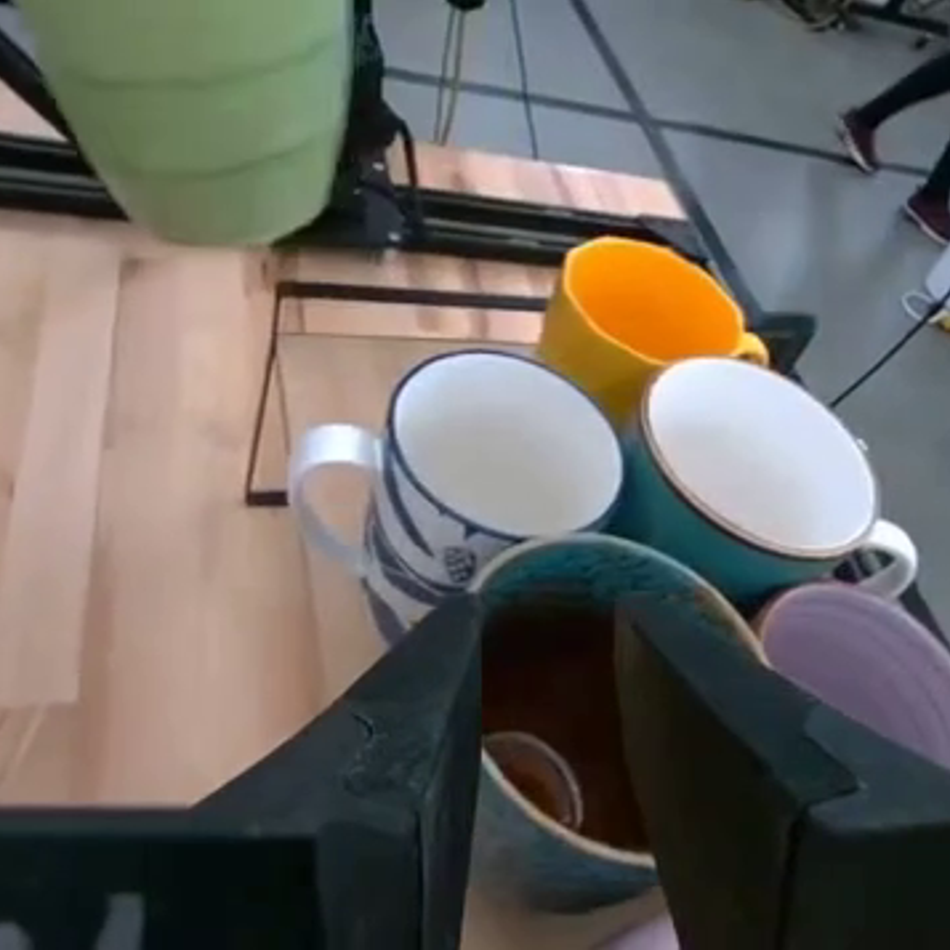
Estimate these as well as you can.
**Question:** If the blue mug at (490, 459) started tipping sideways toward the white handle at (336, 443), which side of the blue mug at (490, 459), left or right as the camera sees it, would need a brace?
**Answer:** left

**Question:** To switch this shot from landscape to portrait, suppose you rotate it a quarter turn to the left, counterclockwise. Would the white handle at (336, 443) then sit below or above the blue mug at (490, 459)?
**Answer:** below

